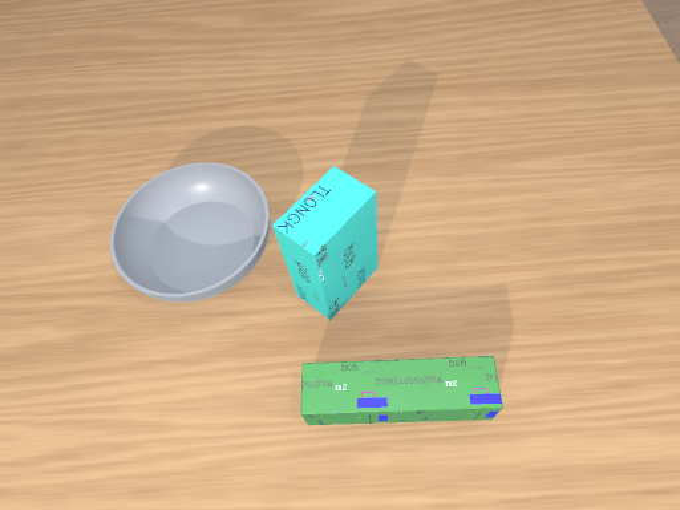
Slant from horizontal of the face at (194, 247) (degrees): 0
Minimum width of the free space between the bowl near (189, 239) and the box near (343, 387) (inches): 3.2
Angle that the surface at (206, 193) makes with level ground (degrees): 44
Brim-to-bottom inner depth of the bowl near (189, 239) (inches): 1.1
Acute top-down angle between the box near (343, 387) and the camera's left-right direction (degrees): 1
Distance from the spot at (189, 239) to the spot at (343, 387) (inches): 7.2
